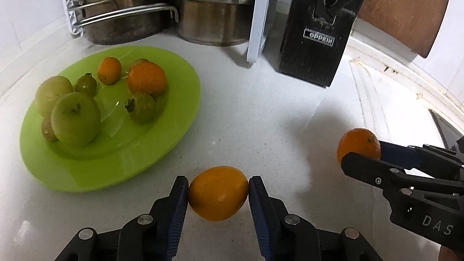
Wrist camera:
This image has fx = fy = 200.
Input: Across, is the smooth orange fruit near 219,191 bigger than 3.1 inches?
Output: nope
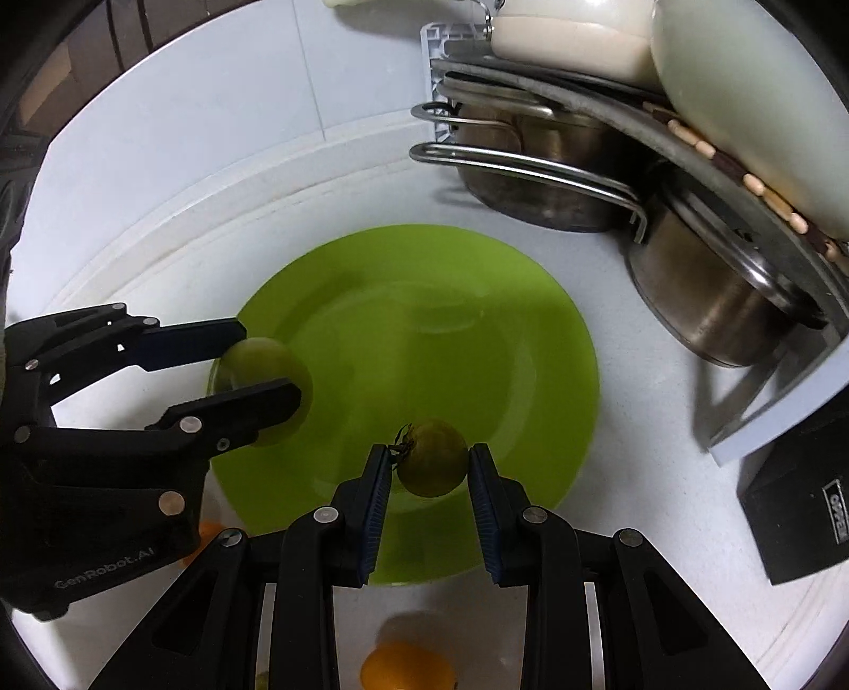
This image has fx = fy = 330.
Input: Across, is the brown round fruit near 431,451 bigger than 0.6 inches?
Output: yep
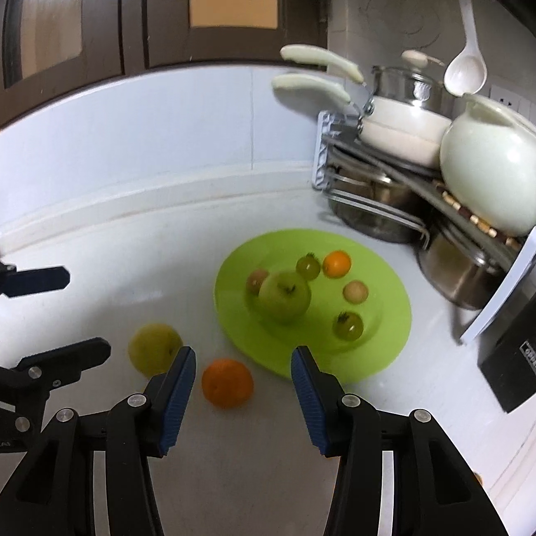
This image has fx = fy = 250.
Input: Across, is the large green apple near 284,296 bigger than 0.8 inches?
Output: yep
